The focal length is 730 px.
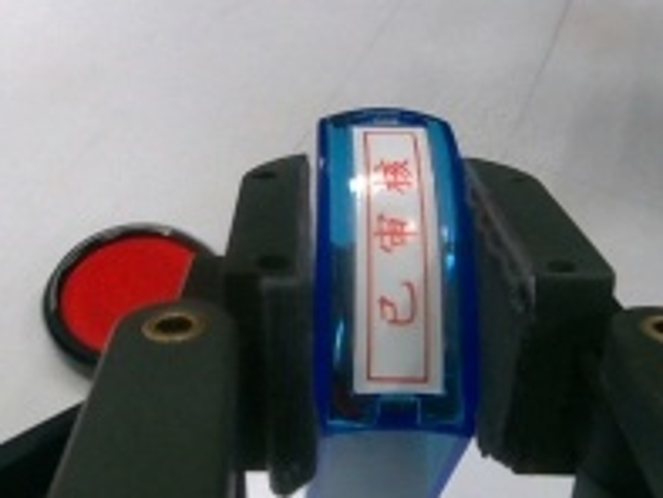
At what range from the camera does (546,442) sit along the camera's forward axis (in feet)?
0.30

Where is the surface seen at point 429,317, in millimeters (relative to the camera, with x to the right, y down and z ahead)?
(13, 10, 100)

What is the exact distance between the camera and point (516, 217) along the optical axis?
9.9 centimetres

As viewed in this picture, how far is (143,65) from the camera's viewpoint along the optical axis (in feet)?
1.27

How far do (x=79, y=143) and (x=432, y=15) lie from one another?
0.720 ft

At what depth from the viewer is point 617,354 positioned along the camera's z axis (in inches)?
3.01

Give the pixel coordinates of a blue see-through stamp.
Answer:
(388, 304)

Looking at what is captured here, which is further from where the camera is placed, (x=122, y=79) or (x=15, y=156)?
(x=122, y=79)

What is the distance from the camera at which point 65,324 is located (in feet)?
0.86

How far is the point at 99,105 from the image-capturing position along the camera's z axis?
1.191 ft

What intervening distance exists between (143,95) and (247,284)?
30.7 cm

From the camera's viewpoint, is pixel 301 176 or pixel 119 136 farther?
pixel 119 136

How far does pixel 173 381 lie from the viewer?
7.0 cm

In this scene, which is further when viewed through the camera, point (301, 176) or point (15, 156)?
point (15, 156)

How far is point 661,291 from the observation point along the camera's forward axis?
31.0 cm

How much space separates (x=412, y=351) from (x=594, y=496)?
0.095ft

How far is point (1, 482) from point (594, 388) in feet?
0.21

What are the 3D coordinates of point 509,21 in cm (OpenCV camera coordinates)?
(10.6, -13.4, 44.1)
